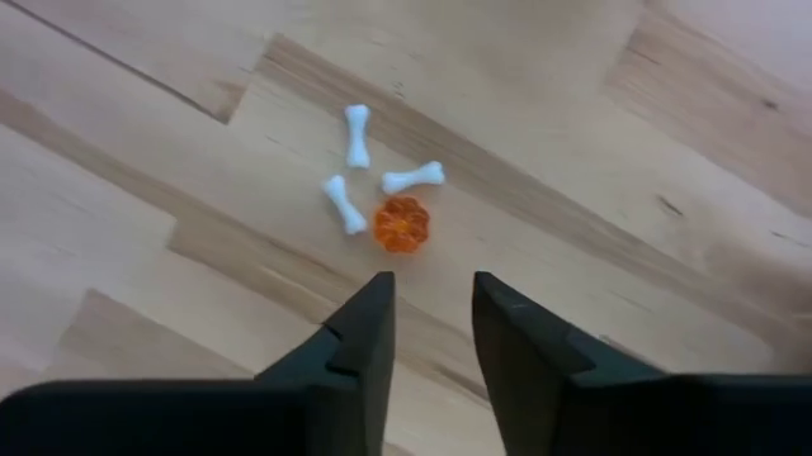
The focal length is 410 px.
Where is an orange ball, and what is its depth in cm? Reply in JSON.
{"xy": [401, 215], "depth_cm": 16.8}
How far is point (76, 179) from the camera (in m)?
0.168
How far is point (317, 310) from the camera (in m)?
0.175
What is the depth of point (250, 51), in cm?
16.6
